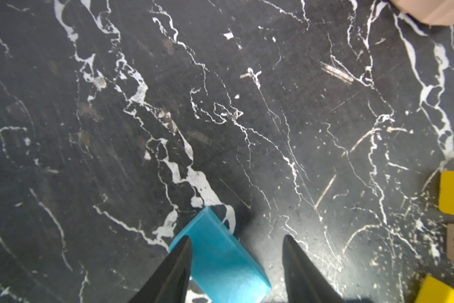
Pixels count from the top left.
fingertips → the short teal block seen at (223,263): 1.4 cm
